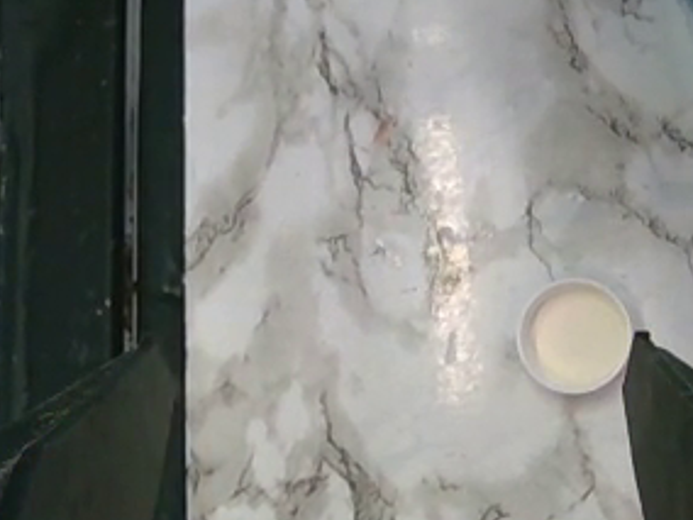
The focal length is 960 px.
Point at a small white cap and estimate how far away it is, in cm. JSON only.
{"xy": [577, 328], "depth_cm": 34.2}
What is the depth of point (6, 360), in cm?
41.7
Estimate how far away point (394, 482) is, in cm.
35.2
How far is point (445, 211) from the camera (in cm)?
36.8
